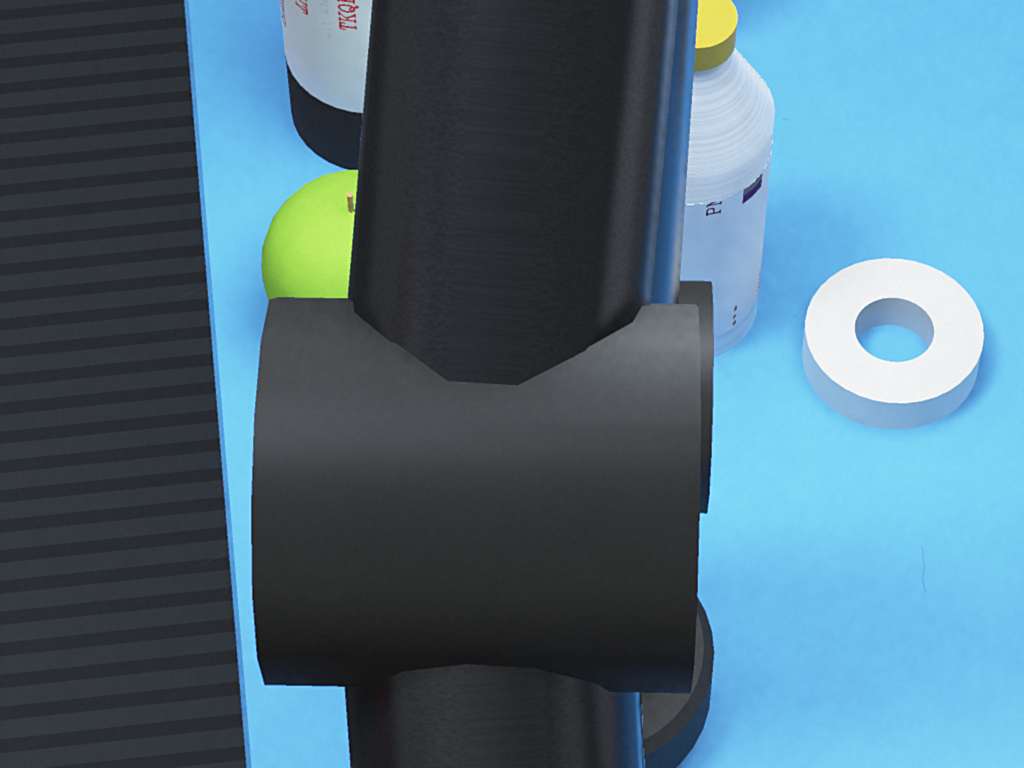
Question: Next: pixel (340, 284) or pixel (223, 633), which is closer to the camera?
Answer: pixel (340, 284)

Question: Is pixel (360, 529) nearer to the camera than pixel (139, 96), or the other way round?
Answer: pixel (360, 529)

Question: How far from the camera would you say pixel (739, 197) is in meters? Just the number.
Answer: 1.24

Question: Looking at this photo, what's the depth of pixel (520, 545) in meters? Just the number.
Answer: 0.61

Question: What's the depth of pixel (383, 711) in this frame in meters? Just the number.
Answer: 0.64

